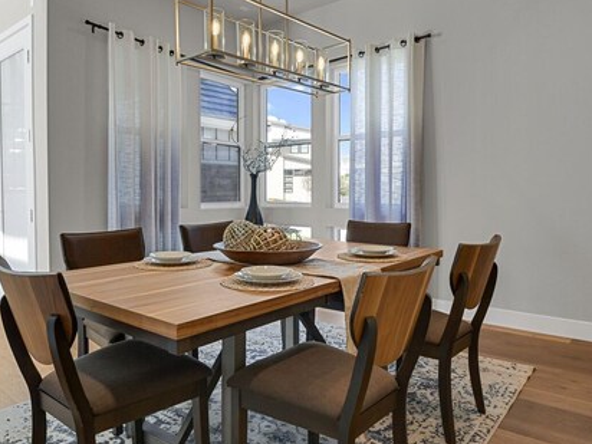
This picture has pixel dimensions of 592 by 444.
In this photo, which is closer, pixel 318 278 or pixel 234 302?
pixel 234 302

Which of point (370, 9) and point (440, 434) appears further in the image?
point (370, 9)

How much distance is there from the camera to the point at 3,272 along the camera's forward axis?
55.4 inches

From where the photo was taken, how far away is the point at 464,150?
389cm

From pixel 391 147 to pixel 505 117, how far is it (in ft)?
2.94

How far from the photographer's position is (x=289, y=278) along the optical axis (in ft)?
5.72

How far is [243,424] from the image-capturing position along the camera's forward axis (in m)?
1.61

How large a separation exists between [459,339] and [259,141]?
144 inches

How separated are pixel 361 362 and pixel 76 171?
309 cm

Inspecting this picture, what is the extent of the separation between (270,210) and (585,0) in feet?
10.9

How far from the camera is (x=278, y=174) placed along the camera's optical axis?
532 cm

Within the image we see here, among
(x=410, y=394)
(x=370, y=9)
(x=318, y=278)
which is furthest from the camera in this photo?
(x=370, y=9)

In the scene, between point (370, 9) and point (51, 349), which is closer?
point (51, 349)

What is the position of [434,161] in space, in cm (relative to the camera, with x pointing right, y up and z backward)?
(116, 51, -405)

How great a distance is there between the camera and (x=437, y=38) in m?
3.96

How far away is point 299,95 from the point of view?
16.8 feet

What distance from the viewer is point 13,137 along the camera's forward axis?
13.1ft

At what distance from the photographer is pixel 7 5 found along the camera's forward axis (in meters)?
4.09

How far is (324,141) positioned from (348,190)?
56 centimetres

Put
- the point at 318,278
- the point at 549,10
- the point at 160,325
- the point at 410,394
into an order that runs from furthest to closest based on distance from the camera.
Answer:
1. the point at 549,10
2. the point at 410,394
3. the point at 318,278
4. the point at 160,325

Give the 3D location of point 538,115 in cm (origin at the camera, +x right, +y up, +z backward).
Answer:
(177, 79, -355)

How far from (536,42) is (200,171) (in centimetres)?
317

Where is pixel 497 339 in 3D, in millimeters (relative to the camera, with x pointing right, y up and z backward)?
(1429, -834, -3485)
